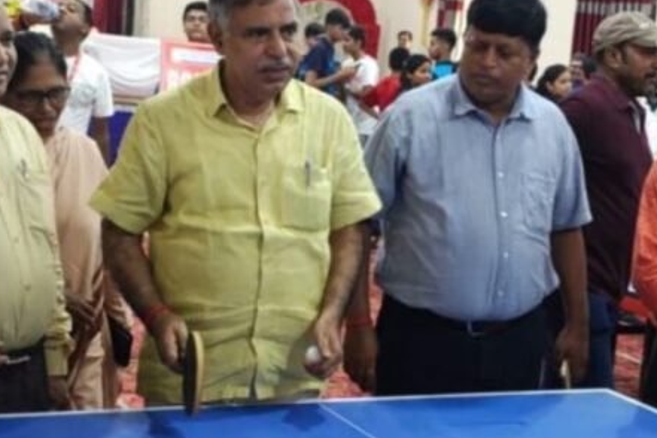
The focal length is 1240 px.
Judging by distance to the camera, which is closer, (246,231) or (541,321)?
(246,231)

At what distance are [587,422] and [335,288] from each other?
68 centimetres

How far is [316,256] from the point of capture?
116 inches

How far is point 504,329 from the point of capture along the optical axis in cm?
332

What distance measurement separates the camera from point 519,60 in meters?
3.24

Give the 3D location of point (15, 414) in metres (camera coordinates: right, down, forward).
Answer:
(-0.67, 0.42, 2.64)

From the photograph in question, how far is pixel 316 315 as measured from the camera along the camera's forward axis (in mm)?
2933

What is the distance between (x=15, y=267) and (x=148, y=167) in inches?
14.7

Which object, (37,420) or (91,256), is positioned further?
(91,256)

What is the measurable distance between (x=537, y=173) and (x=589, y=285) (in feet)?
2.93

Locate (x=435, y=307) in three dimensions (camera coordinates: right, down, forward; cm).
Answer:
(28, 23, 326)

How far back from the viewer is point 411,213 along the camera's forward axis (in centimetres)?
330

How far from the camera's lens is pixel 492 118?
10.9 feet

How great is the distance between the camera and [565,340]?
3496 millimetres

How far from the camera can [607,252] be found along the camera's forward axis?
413 cm

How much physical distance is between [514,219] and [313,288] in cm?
65

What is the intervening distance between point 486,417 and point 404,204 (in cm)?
68

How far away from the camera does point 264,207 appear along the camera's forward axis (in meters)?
2.87

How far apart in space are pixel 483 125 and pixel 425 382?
701 millimetres

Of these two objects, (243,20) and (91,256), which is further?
(91,256)

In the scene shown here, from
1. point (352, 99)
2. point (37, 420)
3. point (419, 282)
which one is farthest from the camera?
point (352, 99)

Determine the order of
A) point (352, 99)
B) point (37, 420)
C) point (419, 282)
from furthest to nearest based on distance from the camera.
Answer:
point (352, 99), point (419, 282), point (37, 420)

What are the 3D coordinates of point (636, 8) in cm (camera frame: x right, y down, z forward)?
(307, -210, 1242)
